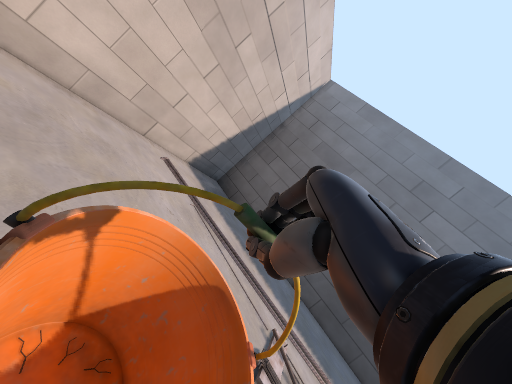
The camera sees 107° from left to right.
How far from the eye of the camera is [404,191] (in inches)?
88.45

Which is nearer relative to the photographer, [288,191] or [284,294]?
[288,191]

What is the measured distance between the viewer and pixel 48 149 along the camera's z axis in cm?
81.1

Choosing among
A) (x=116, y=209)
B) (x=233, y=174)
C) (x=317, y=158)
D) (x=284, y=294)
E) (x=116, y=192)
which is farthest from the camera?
(x=233, y=174)

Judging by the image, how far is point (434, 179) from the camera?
2184mm

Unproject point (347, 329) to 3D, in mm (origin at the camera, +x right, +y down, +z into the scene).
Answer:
(998, 1500, 2078)

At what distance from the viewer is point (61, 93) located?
3.940ft

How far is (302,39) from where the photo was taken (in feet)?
6.948

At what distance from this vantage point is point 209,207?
6.398ft

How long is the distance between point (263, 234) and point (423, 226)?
2.692 metres

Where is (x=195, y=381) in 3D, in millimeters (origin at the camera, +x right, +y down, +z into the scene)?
(-80, 252, 253)

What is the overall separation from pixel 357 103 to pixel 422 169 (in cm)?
121.4

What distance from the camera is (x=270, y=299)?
5.106ft

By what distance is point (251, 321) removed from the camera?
3.717ft

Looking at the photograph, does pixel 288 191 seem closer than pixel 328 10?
Yes

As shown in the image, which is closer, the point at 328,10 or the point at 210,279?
the point at 210,279

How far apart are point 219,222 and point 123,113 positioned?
125.4cm

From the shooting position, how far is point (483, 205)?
6.524ft

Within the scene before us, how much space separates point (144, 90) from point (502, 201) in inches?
141.28

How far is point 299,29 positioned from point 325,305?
9.999ft

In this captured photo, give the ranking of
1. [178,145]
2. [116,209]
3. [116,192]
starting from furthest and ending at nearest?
[178,145]
[116,192]
[116,209]

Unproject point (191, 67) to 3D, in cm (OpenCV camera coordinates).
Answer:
(-56.1, -108.3, 165.7)

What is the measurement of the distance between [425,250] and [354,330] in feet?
8.743
